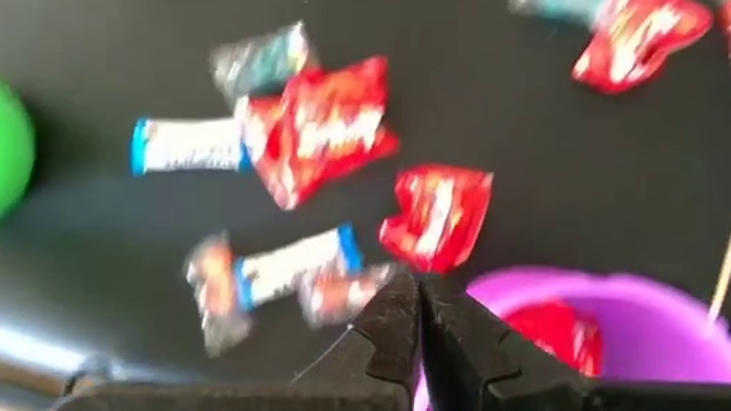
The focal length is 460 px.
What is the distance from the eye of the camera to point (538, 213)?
333 millimetres

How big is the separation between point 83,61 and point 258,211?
0.580 ft

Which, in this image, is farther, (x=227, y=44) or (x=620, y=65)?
(x=227, y=44)

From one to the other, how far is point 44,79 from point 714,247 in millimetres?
522

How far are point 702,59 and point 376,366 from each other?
379mm

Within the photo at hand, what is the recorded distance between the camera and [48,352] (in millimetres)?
357

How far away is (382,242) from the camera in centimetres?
34.0

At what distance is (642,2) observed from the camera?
1.015 feet

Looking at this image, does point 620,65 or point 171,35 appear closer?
point 620,65

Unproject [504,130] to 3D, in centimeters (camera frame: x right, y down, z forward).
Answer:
(10.3, -5.5, 33.3)

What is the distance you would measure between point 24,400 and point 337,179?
298 mm

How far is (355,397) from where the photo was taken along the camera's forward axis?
0.035 metres

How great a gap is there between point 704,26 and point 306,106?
0.910 feet

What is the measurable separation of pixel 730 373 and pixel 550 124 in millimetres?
190

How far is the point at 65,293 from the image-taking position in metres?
0.356

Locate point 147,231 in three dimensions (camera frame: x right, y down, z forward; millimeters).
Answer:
(-166, 20, 352)

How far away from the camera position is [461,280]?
0.338 metres

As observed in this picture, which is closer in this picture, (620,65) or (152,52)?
(620,65)

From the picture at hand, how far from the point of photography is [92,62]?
0.353 metres

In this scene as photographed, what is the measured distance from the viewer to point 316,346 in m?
0.344

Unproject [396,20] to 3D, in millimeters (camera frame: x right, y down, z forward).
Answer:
(23, -136, 337)
